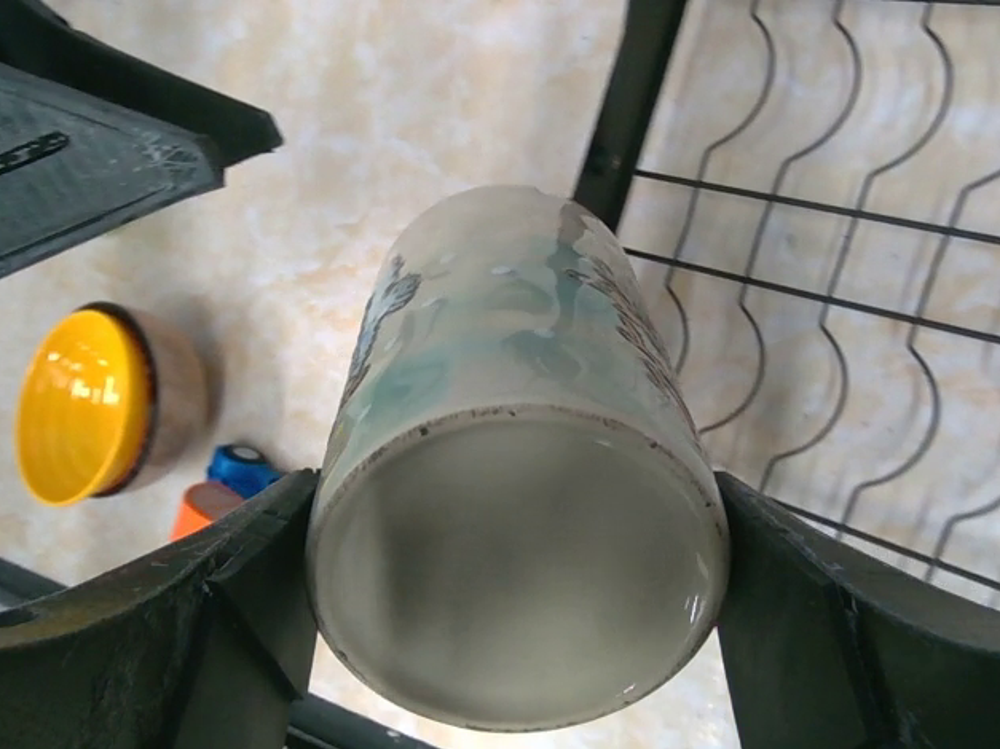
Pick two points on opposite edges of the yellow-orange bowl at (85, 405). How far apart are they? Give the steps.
Physical span ≈ 12.5 cm
Opposite edges: (66, 504), (102, 312)
Span in the image = sqrt((102 - 66)^2 + (504 - 312)^2) = 195 px
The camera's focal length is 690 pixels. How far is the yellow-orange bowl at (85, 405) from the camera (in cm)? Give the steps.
Depth = focal length * physical span / span in the image = 690 * 12.5 / 195 = 44.2 cm
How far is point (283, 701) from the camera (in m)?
0.11
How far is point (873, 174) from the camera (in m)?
0.30
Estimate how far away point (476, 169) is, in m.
0.40
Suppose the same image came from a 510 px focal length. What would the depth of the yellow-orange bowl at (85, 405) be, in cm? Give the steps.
Depth = focal length * physical span / span in the image = 510 * 12.5 / 195 = 32.7 cm
